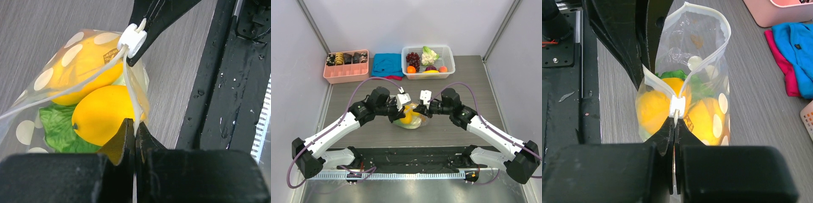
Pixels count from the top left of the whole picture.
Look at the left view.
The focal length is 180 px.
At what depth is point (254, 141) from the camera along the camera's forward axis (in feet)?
1.148

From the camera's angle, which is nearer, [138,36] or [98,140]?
[138,36]

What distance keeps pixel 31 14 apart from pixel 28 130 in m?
0.223

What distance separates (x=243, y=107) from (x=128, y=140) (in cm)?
33.8

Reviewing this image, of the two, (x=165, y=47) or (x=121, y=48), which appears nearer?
(x=121, y=48)

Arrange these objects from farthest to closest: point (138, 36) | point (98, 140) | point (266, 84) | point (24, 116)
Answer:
1. point (266, 84)
2. point (24, 116)
3. point (98, 140)
4. point (138, 36)

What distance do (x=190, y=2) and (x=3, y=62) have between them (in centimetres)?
37.5

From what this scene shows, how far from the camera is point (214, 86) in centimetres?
35.9

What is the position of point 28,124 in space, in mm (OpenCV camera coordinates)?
(-193, 42, 326)

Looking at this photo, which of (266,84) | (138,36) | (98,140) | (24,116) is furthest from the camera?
(266,84)

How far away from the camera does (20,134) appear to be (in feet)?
1.073

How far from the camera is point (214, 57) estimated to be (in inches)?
14.65

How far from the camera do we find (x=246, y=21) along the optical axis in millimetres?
362

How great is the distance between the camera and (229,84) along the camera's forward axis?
0.359 m

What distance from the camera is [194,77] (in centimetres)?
35.6

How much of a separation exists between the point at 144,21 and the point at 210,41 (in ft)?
1.062

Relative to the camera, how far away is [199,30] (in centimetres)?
36.6

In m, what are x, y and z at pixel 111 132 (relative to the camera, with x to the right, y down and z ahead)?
(-0.023, 0.029, 0.172)

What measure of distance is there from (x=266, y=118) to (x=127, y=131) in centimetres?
36.4

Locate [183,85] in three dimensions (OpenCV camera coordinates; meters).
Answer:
(0.096, -0.032, 0.354)

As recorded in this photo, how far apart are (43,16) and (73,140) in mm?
269

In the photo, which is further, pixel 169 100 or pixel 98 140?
pixel 169 100

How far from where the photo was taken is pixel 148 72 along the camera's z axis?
35.1 cm
